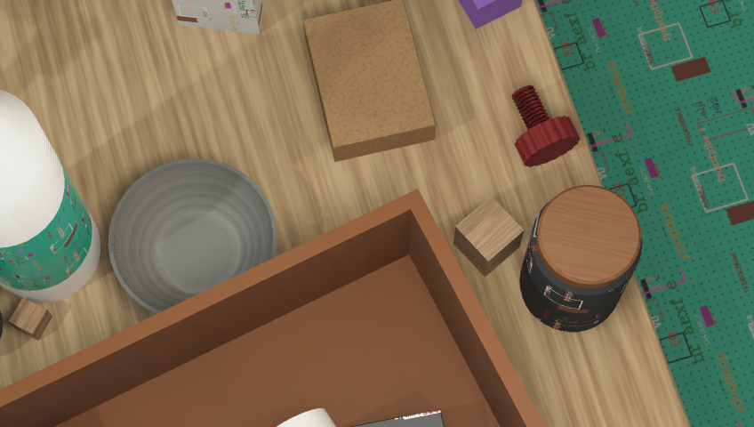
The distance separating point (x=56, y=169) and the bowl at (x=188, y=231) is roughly 0.19 meters.
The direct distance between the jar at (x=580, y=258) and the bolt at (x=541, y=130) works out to 0.16 meters.
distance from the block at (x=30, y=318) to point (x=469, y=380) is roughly 0.34 meters
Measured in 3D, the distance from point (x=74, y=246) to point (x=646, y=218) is 0.97 meters.
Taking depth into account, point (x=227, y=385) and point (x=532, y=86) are 0.33 meters apart.
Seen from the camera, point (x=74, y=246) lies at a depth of 1.24 meters.
